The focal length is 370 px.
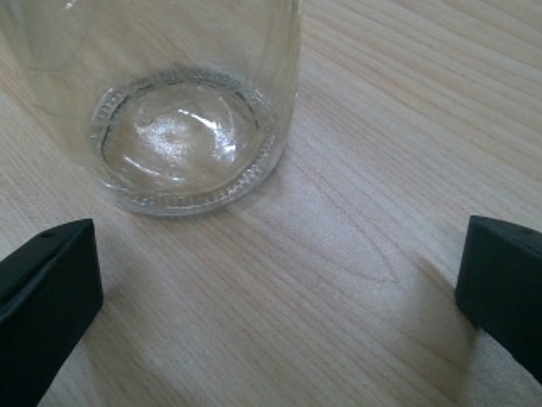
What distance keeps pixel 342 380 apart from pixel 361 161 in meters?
0.063

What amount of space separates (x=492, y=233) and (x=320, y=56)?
8.9cm

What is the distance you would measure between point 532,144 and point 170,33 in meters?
0.132

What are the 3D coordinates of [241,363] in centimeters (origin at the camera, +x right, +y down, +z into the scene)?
(-0.7, 3.8, 8.8)

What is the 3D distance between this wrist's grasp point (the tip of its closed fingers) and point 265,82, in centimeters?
5.2

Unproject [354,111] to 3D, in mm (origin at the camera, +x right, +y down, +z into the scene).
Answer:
(28, -31, 126)

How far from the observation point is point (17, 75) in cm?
12.5

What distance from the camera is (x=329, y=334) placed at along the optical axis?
0.092 meters

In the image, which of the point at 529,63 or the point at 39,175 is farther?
the point at 529,63

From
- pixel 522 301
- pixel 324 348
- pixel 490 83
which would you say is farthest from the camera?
pixel 490 83

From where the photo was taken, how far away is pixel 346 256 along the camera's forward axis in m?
0.102

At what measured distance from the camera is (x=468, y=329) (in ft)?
0.314

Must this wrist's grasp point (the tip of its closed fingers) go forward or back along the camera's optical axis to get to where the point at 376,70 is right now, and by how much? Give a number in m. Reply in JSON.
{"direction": "forward", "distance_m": 0.023}

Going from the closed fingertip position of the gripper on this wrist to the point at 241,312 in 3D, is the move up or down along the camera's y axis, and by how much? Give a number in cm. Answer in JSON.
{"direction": "down", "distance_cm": 2.1}

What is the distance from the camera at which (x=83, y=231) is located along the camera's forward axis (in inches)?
2.89

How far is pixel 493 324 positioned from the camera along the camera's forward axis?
77 mm

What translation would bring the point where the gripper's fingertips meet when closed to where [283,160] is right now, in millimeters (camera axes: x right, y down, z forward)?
(4, -20, 3)

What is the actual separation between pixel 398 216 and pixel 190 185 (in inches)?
2.41

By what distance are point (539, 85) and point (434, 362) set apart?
0.106 meters

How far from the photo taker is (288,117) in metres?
0.123

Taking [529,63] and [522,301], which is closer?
[522,301]

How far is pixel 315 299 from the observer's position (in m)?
0.096

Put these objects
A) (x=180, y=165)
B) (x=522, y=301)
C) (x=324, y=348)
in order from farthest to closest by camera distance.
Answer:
(x=180, y=165) > (x=324, y=348) > (x=522, y=301)

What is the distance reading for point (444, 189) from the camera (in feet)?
0.374

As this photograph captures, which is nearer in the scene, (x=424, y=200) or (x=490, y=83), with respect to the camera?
(x=424, y=200)

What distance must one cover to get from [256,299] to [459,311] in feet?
0.170

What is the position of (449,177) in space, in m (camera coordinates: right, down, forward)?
(0.054, -0.008, 0.116)
